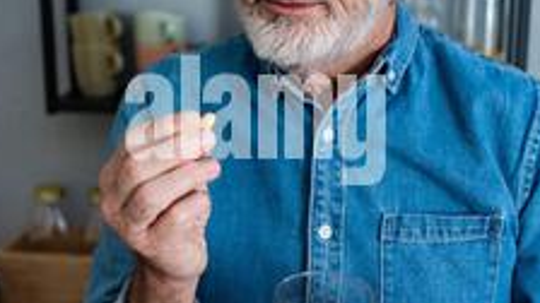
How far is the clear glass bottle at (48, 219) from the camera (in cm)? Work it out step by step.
Endpoints: (48, 183), (48, 247)
Physical size: about 10.4 cm
Size in pixels = 247 - 183 = 64 px
Focal length: about 860 px
Depth = focal length * physical size / size in pixels = 860 * 10.4 / 64 = 139.8 cm
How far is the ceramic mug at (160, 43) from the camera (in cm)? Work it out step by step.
Endpoints: (143, 10), (143, 70)
Physical size: about 9.1 cm
Size in pixels = 70 - 10 = 60 px
Depth = focal length * physical size / size in pixels = 860 * 9.1 / 60 = 130.4 cm
